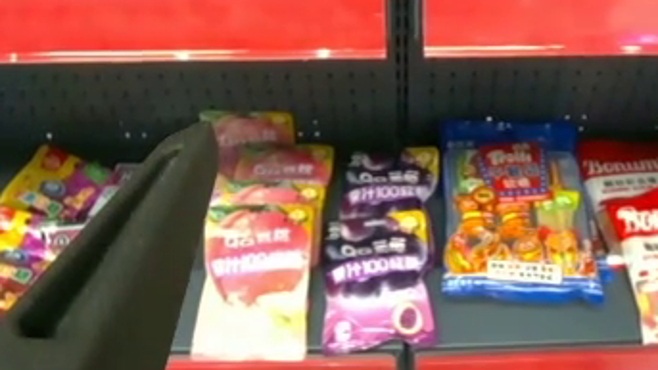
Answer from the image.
The point at column 376, row 284 or the point at column 488, row 31: which one is nearer the camera?
Answer:
the point at column 488, row 31
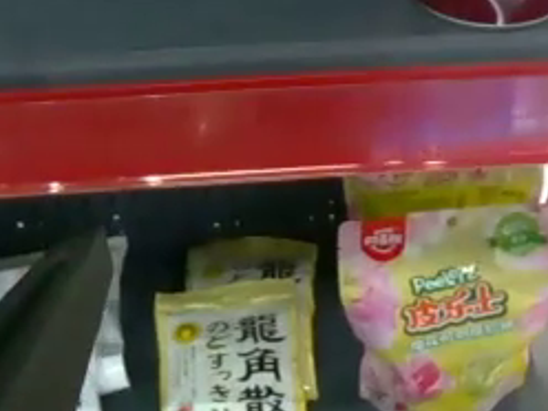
The point at column 166, row 5 or the point at column 184, row 199: which one is nearer the camera?
Answer:
the point at column 166, row 5
